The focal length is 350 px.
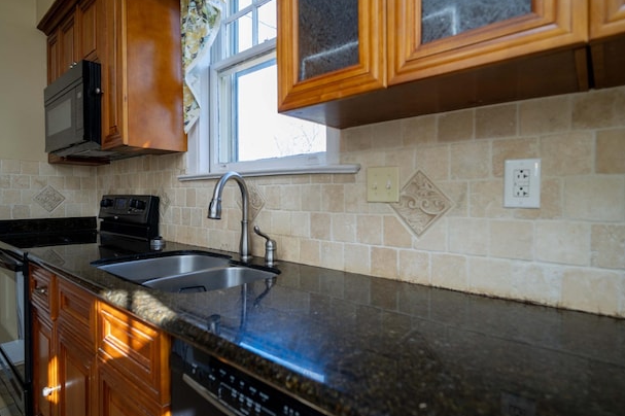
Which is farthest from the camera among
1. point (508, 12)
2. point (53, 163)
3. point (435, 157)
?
point (53, 163)

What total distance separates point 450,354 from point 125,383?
2.92 feet

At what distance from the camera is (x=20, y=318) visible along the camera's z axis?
177cm

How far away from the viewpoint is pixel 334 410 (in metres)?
0.46

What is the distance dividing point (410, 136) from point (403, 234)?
0.30 metres

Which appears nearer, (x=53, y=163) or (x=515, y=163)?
(x=515, y=163)

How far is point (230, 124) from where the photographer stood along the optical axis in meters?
1.91

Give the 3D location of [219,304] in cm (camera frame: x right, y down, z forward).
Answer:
(-23, 23, 84)

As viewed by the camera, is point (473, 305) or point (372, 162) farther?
point (372, 162)

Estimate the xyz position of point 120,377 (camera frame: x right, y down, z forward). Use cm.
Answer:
(-55, 49, 99)

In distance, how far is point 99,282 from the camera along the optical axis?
106 cm

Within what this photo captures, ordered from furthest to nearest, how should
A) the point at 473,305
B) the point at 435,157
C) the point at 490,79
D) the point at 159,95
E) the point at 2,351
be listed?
the point at 2,351 → the point at 159,95 → the point at 435,157 → the point at 473,305 → the point at 490,79

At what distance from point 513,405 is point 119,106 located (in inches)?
74.3

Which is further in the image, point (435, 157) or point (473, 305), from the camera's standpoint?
point (435, 157)

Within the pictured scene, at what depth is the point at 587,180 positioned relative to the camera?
0.77m

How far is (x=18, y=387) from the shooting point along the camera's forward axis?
1.85 meters

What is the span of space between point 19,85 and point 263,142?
83.2 inches

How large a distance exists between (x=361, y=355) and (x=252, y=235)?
104 cm

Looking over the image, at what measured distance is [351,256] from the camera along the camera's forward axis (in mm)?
1196

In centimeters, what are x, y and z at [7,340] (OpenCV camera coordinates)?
(-176, 76, 199)

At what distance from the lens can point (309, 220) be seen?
52.0 inches

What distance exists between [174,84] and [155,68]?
0.37ft

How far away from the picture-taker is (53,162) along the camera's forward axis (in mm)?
2591
